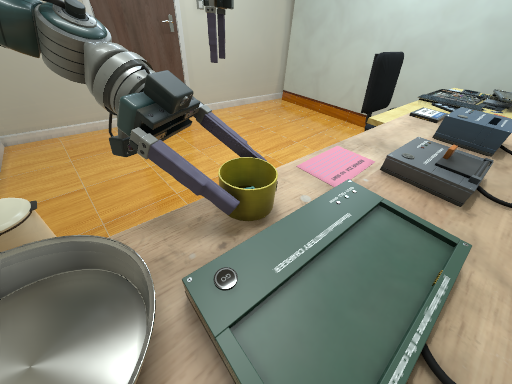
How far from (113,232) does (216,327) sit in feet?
4.785

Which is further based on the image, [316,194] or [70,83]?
[70,83]

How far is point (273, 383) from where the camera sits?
0.118 meters

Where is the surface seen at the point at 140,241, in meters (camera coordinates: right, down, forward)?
(-0.117, 0.050, 0.213)

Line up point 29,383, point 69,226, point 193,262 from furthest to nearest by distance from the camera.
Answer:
1. point 69,226
2. point 193,262
3. point 29,383

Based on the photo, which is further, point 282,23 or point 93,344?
point 282,23

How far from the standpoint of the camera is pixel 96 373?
125 millimetres

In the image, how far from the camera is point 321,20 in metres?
2.873

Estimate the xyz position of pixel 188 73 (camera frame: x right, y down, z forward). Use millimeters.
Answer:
(-870, -1528, 2722)

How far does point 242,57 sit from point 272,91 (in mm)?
856

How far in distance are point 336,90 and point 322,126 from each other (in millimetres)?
642

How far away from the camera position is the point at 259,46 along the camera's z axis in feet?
10.346

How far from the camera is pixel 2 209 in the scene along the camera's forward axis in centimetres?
88.6

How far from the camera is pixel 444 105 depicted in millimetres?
1201

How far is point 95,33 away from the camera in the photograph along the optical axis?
21.2cm

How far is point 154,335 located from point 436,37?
3218 millimetres

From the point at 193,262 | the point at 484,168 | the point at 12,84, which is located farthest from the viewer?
the point at 12,84

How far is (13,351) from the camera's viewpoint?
5.13 inches

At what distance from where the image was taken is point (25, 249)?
155 millimetres

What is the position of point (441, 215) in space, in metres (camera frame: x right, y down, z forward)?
(0.239, 0.030, 0.272)

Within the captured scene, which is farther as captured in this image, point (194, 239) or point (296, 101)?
point (296, 101)

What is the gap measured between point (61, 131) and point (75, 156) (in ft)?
1.795

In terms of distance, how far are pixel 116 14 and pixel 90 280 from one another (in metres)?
2.861
